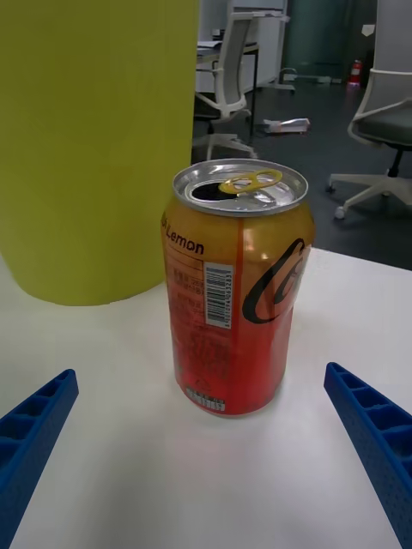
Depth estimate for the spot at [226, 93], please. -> 2378 mm
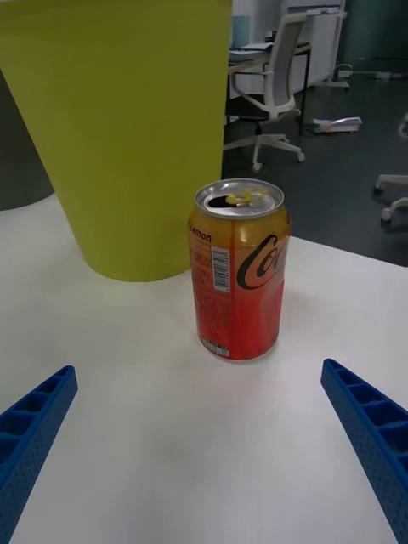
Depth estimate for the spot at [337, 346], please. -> 263 mm
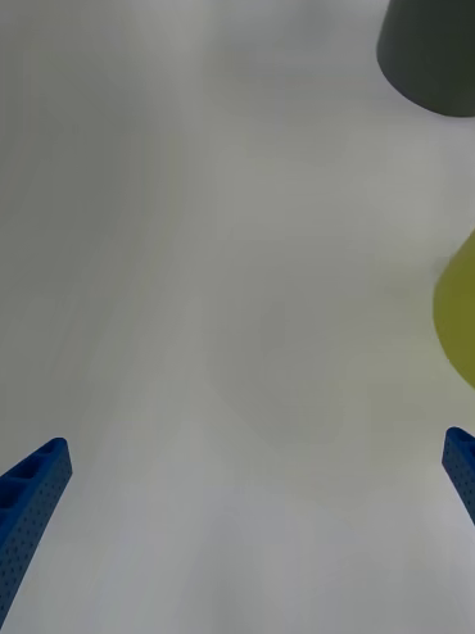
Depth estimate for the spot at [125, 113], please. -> 476 mm
